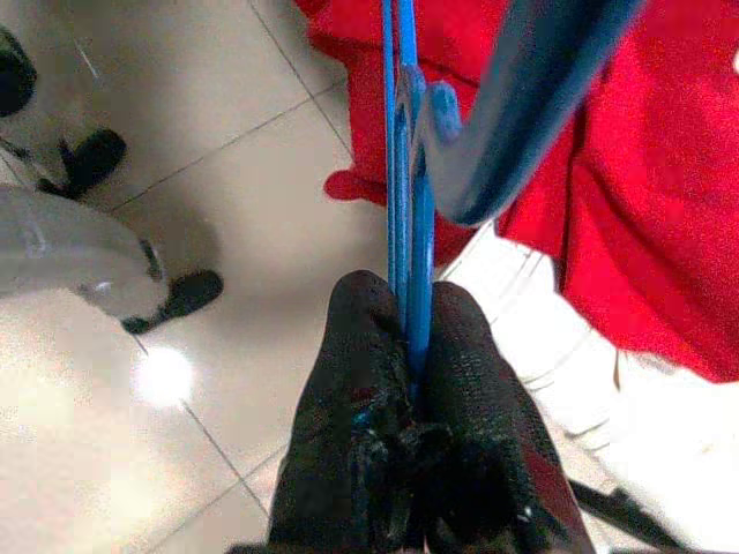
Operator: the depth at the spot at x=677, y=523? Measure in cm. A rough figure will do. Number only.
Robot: 25
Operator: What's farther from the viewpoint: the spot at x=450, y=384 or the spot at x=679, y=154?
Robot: spot at x=679, y=154
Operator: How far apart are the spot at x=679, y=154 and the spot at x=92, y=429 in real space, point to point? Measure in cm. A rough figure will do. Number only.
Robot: 82
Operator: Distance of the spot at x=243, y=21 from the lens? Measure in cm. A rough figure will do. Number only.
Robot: 85
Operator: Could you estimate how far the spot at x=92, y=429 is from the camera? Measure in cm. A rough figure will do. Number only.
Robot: 72
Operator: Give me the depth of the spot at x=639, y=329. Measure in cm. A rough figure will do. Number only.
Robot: 20
